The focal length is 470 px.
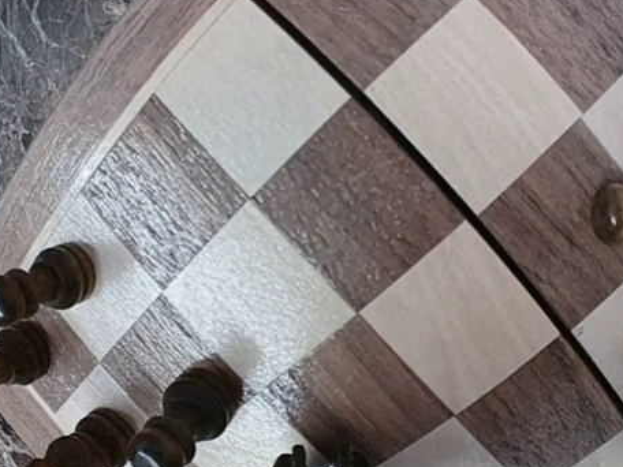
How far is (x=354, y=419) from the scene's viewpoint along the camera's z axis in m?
0.10

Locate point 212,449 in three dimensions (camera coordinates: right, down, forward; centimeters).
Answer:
(-2.4, 5.3, 10.5)

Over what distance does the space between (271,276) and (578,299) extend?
0.201ft

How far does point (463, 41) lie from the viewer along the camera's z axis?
7.7 centimetres

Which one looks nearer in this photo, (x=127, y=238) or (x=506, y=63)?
(x=506, y=63)

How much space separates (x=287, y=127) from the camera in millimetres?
87

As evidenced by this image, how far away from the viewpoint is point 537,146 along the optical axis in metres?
0.08

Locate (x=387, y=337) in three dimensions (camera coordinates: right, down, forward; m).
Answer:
(0.015, 0.021, 0.090)

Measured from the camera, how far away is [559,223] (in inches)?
3.11

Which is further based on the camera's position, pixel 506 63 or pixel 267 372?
pixel 267 372

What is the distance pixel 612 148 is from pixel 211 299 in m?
0.09

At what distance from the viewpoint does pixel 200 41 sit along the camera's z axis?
8.7 centimetres

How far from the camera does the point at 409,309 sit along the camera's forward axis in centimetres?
8.8

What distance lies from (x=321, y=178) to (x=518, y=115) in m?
0.04

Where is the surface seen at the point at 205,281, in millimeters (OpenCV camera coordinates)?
(-22, 10, 96)

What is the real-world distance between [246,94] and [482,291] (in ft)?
0.19

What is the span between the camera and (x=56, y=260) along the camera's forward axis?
9.5 centimetres

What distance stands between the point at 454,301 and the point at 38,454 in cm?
13.3

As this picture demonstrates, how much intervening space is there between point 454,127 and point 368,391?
0.181 ft

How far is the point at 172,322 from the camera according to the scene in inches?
3.93
